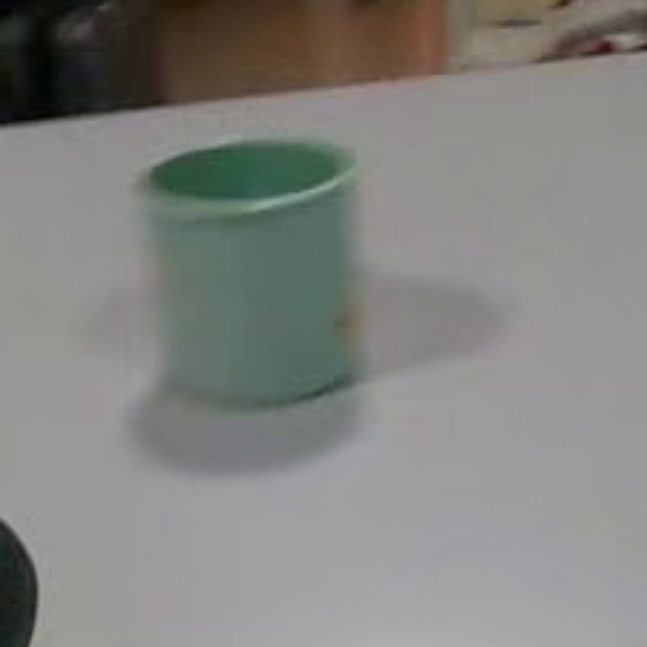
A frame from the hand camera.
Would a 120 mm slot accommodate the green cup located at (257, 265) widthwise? yes
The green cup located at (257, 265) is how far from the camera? approx. 14.3 in
